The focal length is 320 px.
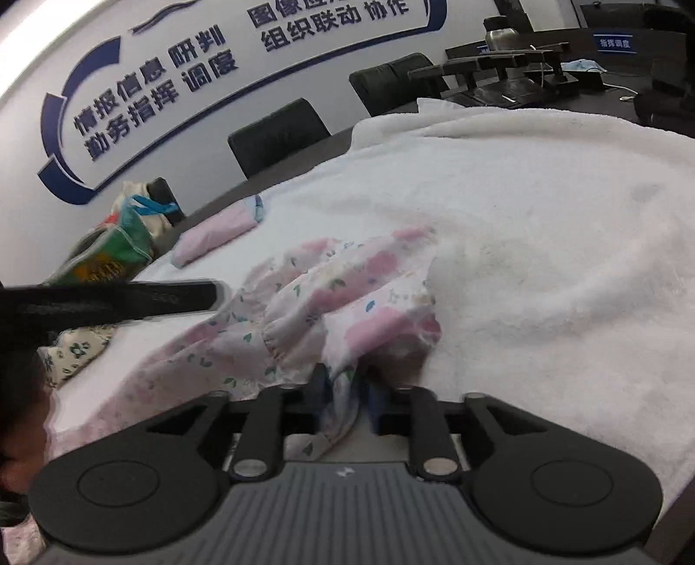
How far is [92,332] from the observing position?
14.24 inches

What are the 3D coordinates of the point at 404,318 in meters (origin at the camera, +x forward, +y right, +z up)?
(0.121, 0.022, -0.009)

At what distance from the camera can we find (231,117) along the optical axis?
2.152 metres

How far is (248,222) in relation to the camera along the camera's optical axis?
18.74 inches

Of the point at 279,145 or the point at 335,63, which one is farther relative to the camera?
the point at 335,63

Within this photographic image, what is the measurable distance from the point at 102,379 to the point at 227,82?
251.0 centimetres

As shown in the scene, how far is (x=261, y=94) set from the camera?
2143 millimetres

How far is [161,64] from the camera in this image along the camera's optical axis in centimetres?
172.1

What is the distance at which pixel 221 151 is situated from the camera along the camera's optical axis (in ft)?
7.378

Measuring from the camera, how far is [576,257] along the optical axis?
0.163 metres

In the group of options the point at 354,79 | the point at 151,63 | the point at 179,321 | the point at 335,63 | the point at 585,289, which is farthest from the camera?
the point at 335,63

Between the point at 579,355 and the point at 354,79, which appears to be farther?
the point at 354,79

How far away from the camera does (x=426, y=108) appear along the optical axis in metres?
0.519

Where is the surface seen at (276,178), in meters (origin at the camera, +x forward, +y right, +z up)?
(0.755, -0.176, 0.290)

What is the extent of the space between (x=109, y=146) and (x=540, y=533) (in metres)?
2.913

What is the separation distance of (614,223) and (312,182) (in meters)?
0.453

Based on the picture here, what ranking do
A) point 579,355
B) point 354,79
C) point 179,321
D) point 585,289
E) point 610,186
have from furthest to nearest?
point 354,79, point 179,321, point 610,186, point 585,289, point 579,355

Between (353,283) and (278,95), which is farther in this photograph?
(278,95)

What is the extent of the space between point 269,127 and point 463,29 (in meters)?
2.497

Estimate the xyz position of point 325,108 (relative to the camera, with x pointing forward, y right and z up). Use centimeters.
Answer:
(236.2, -17.4, 154.0)

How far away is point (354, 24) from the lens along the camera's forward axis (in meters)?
2.041

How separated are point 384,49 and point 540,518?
3.111 meters

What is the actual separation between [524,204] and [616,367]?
0.531 ft
